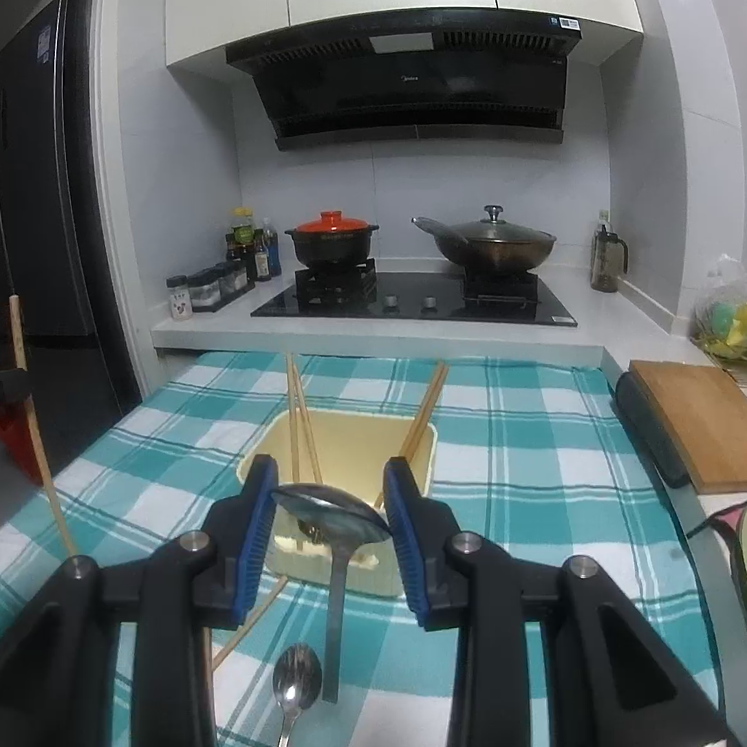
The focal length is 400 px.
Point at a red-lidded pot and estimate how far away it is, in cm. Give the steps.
Location: (333, 240)
Endpoints: (293, 240), (370, 240)
Apparent span = 370 − 293 = 77 px
Real span ≈ 20.0 cm
Depth = focal length × real span / apparent span = 400 × 20.0 / 77 = 103.9 cm
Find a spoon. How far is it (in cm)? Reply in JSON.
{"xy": [297, 670], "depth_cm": 24.1}
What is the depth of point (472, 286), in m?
0.927
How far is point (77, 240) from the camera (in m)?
0.807
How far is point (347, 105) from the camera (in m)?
0.961
